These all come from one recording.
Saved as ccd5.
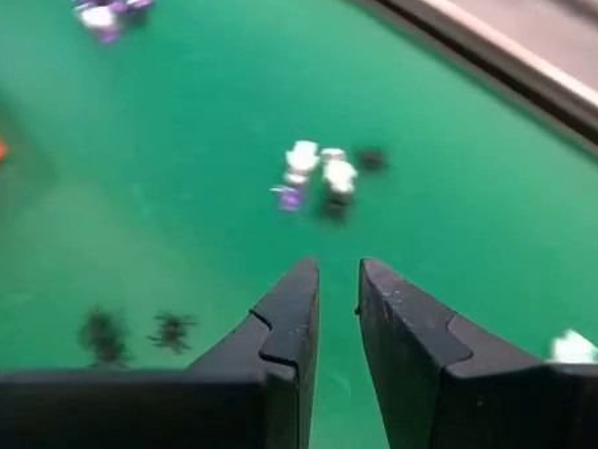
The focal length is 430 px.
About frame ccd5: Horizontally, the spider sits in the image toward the left.
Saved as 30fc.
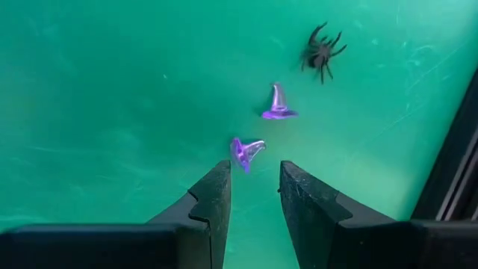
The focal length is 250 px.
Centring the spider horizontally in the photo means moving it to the left.
